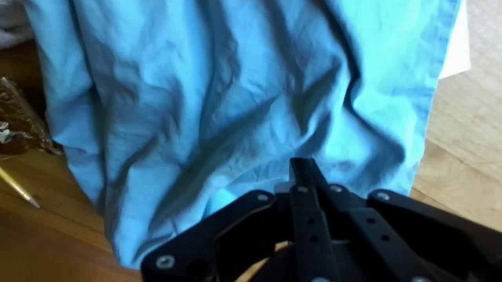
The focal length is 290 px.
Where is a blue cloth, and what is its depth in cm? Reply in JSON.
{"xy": [202, 89], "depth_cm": 21.8}
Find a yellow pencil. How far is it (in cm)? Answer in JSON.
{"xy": [4, 175], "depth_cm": 33.6}
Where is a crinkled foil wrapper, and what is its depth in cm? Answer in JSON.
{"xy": [25, 135], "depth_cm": 28.4}
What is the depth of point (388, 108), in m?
0.215
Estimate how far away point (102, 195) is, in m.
0.299
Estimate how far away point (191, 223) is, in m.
0.240
